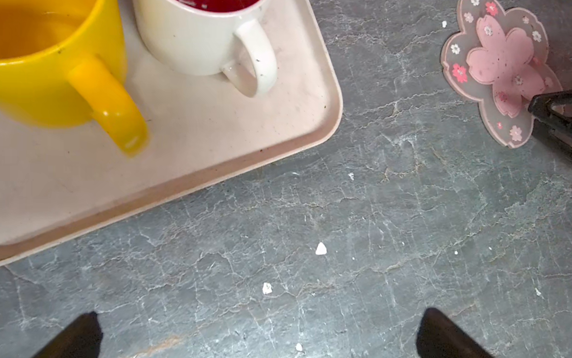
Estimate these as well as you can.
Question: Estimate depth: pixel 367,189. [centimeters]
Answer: 27.1 centimeters

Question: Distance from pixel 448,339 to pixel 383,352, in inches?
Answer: 7.6 inches

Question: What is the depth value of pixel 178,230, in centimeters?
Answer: 21.5 centimeters

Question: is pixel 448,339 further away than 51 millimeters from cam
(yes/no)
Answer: Yes

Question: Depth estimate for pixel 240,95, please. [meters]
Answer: 0.236 meters

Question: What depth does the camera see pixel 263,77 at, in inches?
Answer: 7.1 inches

